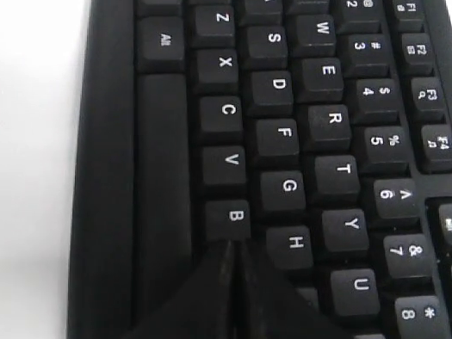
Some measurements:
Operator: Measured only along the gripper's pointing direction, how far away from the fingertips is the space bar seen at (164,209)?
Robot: 2.3 cm
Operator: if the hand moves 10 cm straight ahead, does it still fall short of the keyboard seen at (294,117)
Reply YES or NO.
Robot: NO
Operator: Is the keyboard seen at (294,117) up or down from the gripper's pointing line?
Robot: Up
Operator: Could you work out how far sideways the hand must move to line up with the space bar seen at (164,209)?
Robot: 2.3 cm to the left
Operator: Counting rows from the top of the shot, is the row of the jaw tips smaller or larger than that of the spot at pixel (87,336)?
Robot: Smaller
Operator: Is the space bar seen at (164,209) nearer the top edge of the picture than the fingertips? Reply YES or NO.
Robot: YES
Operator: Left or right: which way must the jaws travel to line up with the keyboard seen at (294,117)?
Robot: Right
